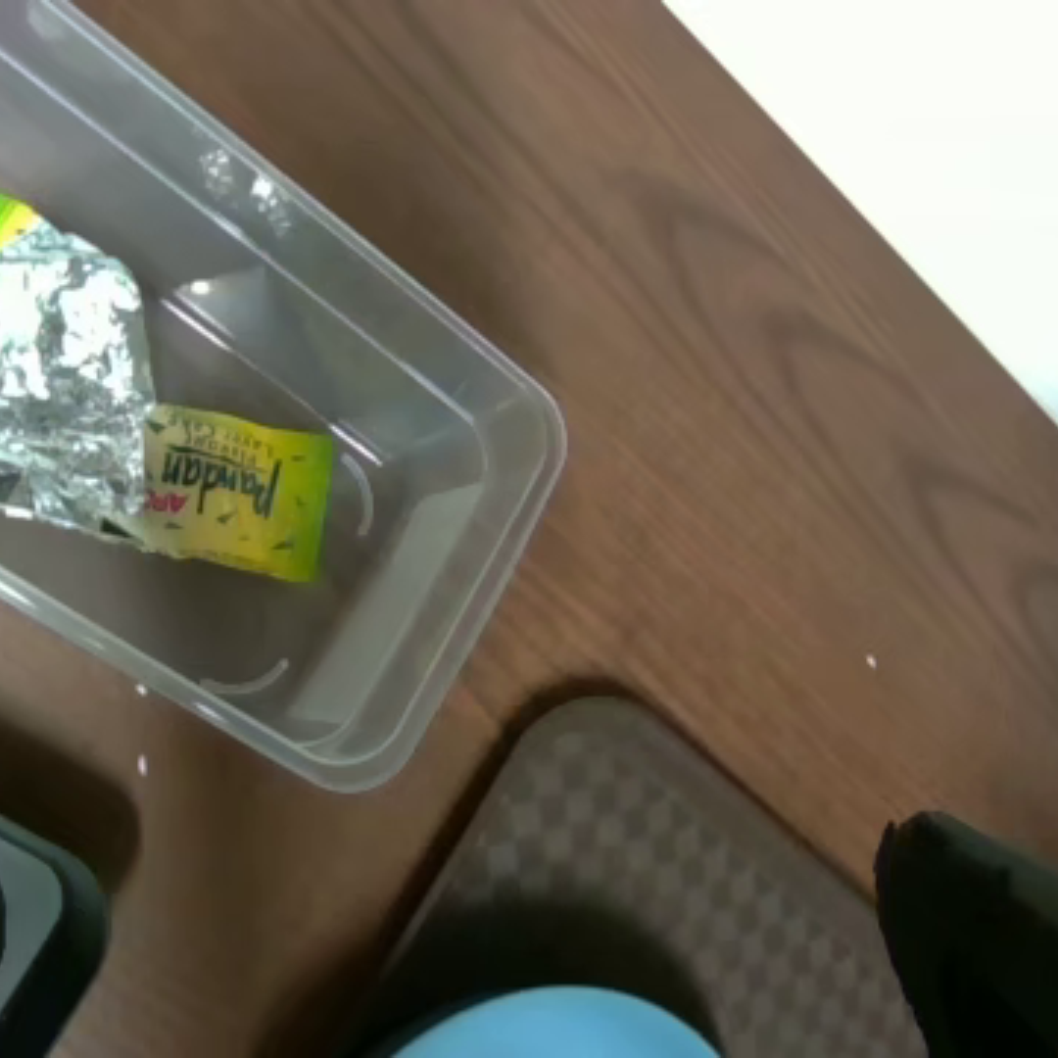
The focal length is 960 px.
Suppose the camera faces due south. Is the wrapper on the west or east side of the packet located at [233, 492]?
east
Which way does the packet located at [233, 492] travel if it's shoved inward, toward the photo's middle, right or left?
right
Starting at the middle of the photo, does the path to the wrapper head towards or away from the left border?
towards
